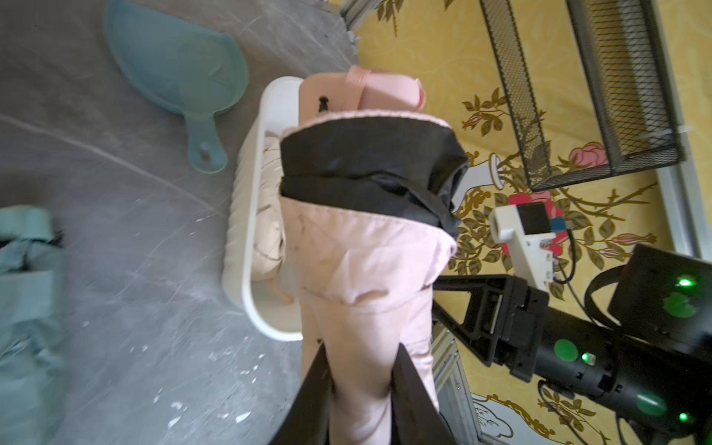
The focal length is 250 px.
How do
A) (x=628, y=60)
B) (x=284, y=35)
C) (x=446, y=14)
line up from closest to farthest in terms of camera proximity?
(x=628, y=60) < (x=284, y=35) < (x=446, y=14)

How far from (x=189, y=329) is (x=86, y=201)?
15.5 centimetres

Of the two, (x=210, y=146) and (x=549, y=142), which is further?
(x=549, y=142)

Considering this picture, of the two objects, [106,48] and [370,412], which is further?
[106,48]

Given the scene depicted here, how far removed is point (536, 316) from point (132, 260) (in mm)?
371

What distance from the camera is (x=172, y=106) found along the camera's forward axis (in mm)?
288

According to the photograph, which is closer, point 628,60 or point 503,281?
point 503,281

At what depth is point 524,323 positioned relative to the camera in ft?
0.610

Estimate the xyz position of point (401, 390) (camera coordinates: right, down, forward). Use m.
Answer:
(0.012, 0.046, 0.070)

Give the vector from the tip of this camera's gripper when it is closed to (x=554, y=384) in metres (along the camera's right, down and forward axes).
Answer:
(0.158, 0.076, 0.104)

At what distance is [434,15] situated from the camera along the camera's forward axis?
477mm

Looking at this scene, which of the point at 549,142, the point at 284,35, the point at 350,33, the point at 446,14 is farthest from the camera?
the point at 350,33

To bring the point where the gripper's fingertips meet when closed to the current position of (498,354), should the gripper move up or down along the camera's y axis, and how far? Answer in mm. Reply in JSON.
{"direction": "down", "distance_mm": 49}

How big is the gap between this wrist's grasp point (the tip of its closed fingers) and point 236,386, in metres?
0.283

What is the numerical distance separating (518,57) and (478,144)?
0.141 metres

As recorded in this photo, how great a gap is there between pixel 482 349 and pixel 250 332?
266 millimetres

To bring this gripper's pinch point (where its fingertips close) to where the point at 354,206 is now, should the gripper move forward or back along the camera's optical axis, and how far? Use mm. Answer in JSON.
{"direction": "back", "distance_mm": 32}

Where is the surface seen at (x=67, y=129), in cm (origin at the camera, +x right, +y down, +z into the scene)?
(-27.8, -7.7, 23.8)

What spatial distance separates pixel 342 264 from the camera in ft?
0.216

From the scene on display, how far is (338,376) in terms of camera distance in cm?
7.1

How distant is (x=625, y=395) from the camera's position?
17.8 centimetres

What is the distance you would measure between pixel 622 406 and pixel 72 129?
517mm

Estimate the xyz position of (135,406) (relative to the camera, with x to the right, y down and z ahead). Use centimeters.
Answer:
(-21.3, 17.1, 23.8)

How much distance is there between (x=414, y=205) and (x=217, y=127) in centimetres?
34.7

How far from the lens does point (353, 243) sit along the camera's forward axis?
64 millimetres

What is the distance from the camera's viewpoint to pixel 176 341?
26.5 cm

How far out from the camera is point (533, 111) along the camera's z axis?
37.4cm
